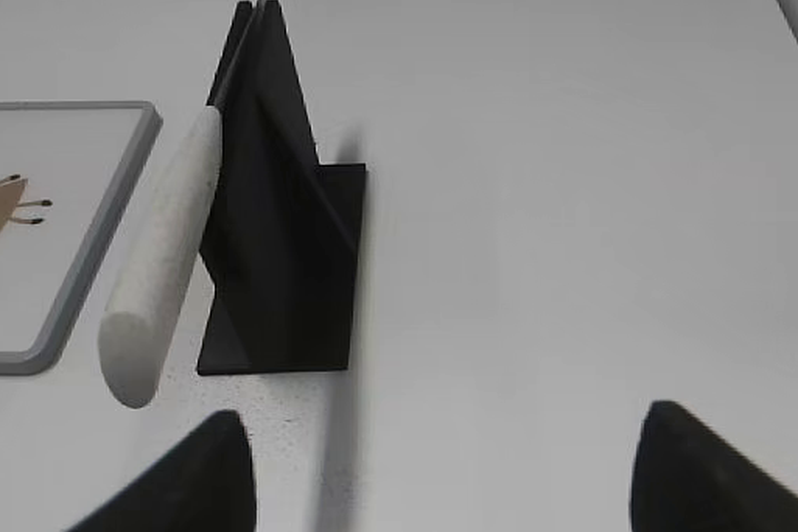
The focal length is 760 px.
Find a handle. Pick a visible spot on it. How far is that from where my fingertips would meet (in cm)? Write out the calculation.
Where the fingertips would meet: at (446, 467), depth: about 12.1 cm
Handle: at (148, 293), depth: about 23.8 cm
Ahead = object depth - fingertip depth = 23.8 - 12.1 = 11.7 cm
Right of the fingertips: about -9.4 cm
Down from the fingertips: about -3.0 cm
Straight-line distance = sqrt(ahead^2 + right^2 + down^2) = sqrt(11.7^2 + (-9.4)^2 + (-3.0)^2) = 15.3 cm
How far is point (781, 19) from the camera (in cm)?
56.8
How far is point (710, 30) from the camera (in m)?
0.57
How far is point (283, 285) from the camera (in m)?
0.39
